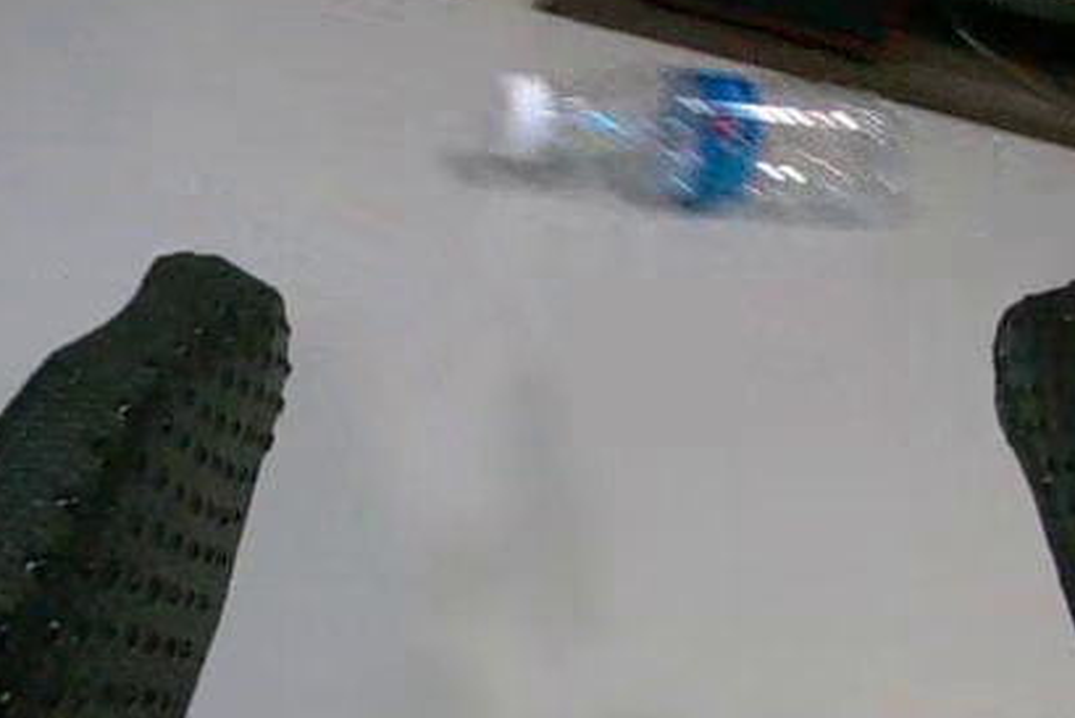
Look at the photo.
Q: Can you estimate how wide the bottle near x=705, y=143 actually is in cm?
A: approximately 5.1 cm
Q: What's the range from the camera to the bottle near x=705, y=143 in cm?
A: approximately 38.9 cm
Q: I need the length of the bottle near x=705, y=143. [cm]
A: approximately 15.9 cm
